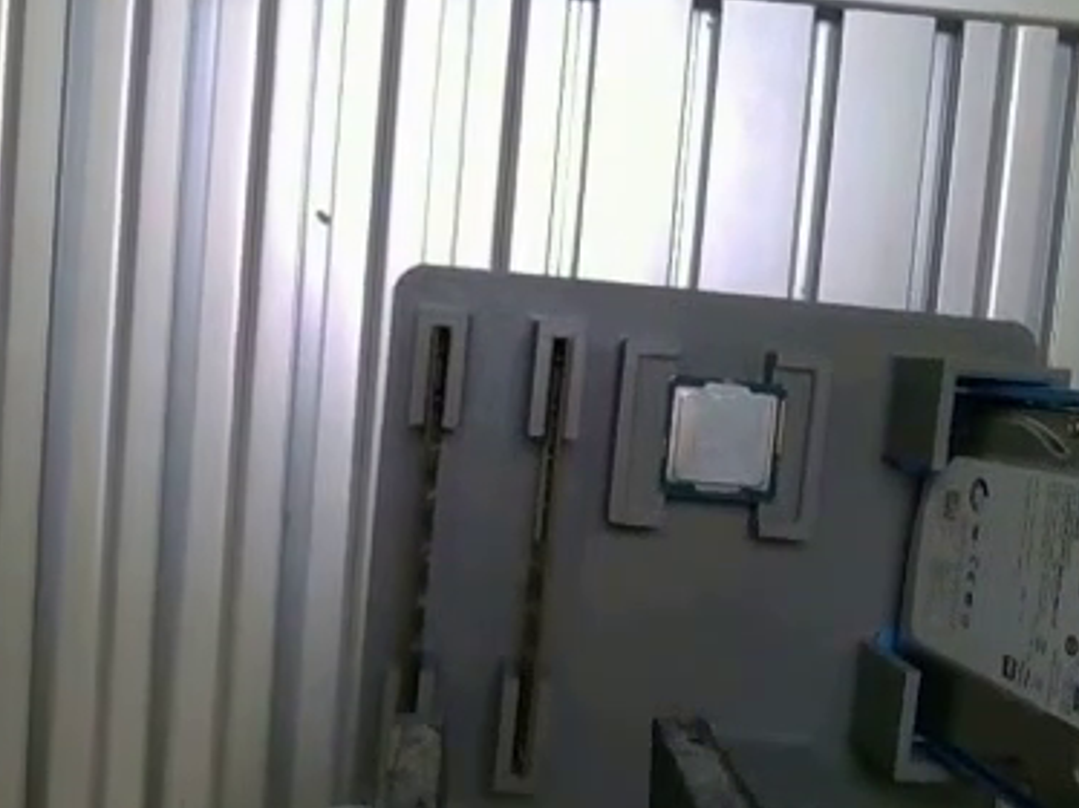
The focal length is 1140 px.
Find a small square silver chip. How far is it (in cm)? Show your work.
Pixel: (719, 442)
Edges: (716, 498), (728, 383)
Apparent size = sqrt((728 - 716)**2 + (498 - 383)**2) = 116 px
True size ~ 3.6 cm
Depth = focal length * true size / apparent size = 1140 * 3.6 / 116 = 35.4 cm
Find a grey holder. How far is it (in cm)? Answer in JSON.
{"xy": [696, 659], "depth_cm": 36.5}
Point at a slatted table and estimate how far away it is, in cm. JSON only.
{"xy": [119, 310], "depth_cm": 36.4}
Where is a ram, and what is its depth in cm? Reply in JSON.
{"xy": [540, 569], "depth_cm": 35.8}
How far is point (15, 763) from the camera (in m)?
0.374
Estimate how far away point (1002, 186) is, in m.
0.364
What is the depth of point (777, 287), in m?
0.364
